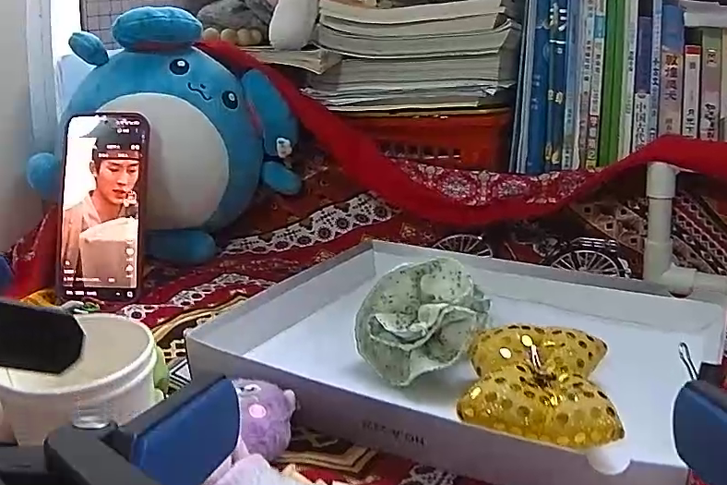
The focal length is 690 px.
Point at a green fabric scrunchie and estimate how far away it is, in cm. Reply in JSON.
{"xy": [420, 321], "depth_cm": 42.3}
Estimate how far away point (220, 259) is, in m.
0.644
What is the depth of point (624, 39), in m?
0.591
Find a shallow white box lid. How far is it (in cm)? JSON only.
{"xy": [285, 328], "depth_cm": 48.6}
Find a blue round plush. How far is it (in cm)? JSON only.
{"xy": [175, 143], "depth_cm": 58.0}
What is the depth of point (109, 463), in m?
0.075
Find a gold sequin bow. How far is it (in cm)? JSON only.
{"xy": [540, 388], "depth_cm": 34.6}
